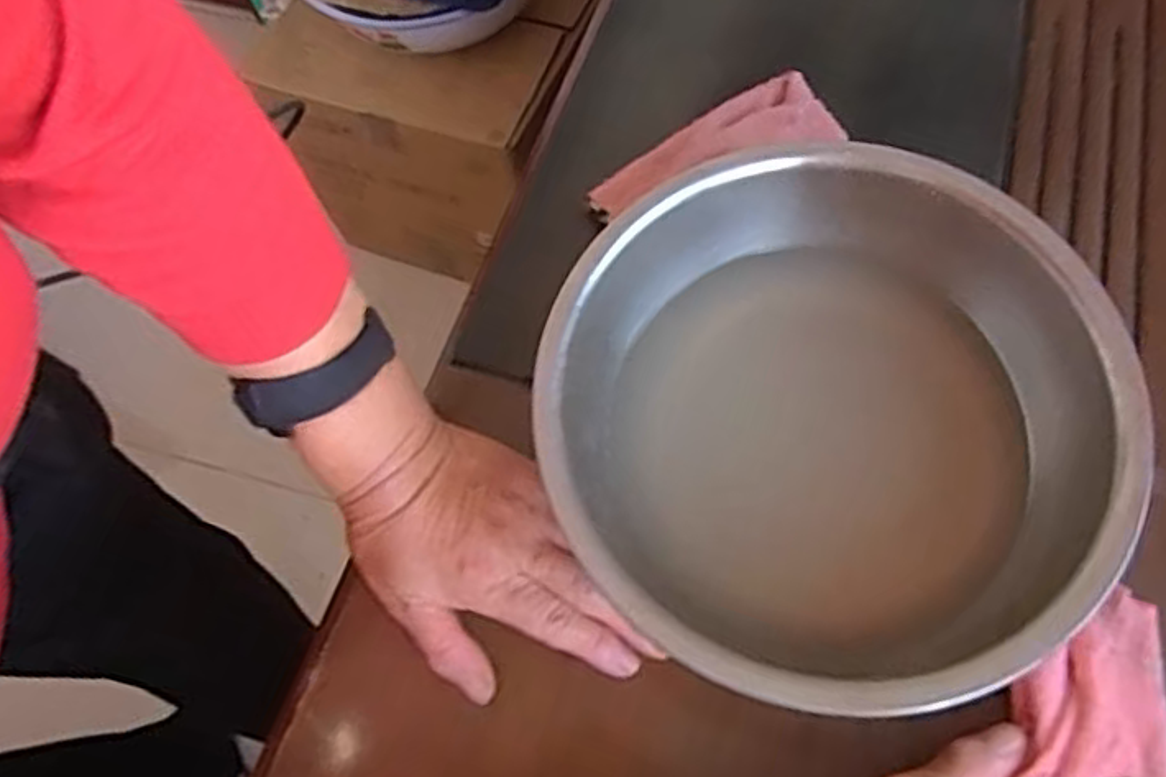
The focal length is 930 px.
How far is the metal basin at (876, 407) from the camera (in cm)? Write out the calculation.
Edges: (534, 431), (1156, 431)
Physical size ≈ 30.1 cm
Size in pixels = 1156 - 534 = 622 px
Depth = focal length * physical size / size in pixels = 930 * 30.1 / 622 = 45.0 cm
